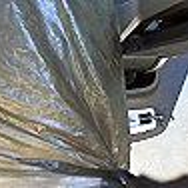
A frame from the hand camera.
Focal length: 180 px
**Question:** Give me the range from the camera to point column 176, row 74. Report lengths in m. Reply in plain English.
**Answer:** Its depth is about 0.553 m.

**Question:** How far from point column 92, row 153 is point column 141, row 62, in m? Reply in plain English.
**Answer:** Around 0.355 m, point to point.

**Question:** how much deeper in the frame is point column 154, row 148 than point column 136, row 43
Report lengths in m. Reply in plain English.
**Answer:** Roughly 0.809 m.

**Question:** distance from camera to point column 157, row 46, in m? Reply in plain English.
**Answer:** Maybe 0.263 m.

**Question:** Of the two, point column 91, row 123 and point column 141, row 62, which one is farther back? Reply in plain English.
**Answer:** I'd go with point column 141, row 62.

